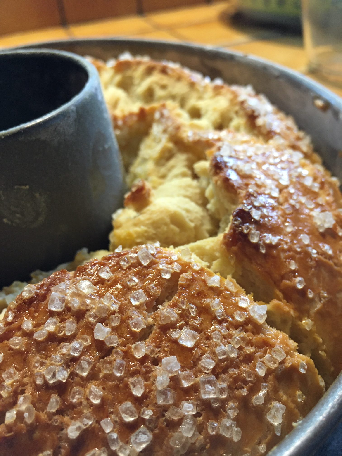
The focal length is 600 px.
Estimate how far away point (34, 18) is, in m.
0.68
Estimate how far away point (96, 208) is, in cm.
37.1
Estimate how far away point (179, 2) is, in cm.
73.2
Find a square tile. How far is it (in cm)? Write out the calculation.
Pixel: (111, 27)
Opposite edges: (70, 30), (152, 26)
Apparent size = √((152 - 70)² + (30 - 26)²) = 82 px
Physical size ≈ 9.0 cm
Distance = focal length · physical size / apparent size = 600 · 9.0 / 82 = 65.9 cm
